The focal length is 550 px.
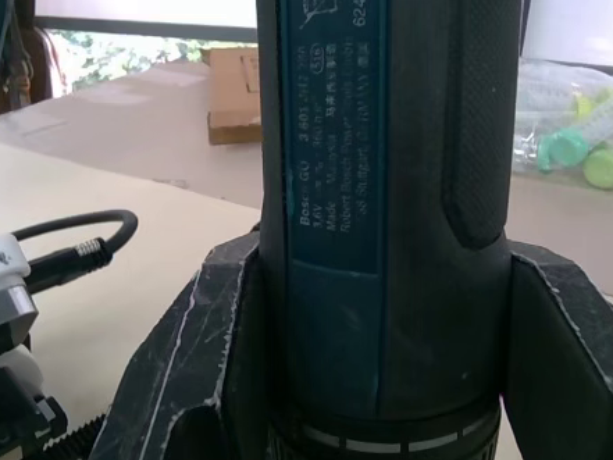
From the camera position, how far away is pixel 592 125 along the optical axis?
20.14 inches

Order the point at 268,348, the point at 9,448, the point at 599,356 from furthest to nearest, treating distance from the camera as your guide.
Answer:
1. the point at 9,448
2. the point at 268,348
3. the point at 599,356

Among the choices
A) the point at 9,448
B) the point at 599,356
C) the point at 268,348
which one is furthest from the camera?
the point at 9,448

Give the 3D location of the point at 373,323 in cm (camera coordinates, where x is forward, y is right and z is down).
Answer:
(7.1, 0.9, 1.2)

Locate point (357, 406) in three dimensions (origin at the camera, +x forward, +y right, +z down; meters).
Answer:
(0.076, 0.007, 0.024)

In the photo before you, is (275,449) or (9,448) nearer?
(275,449)

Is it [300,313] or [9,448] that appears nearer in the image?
[300,313]

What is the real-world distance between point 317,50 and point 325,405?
0.048 meters

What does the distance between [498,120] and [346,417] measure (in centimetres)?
4.5

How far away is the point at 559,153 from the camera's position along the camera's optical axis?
1.570ft

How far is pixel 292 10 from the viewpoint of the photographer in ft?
0.207

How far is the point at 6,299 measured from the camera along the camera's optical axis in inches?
6.56

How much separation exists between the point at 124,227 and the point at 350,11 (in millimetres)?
202

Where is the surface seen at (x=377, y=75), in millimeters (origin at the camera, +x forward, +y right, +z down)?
(61, 8, -18)

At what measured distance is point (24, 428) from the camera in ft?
0.554

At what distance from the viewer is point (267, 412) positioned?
82 millimetres

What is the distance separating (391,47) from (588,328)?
40 millimetres

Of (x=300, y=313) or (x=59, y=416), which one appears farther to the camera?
(x=59, y=416)

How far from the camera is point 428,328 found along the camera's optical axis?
7.1 cm

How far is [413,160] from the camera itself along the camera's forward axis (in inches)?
2.50

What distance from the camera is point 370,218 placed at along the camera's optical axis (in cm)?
6.6

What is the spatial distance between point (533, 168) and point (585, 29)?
1.509 feet
